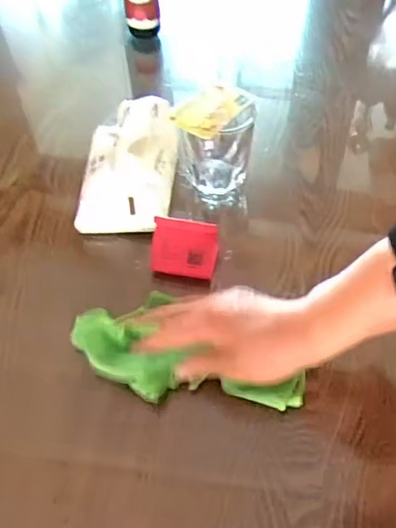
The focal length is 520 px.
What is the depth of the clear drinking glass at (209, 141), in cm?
54.0
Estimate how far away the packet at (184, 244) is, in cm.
48.2
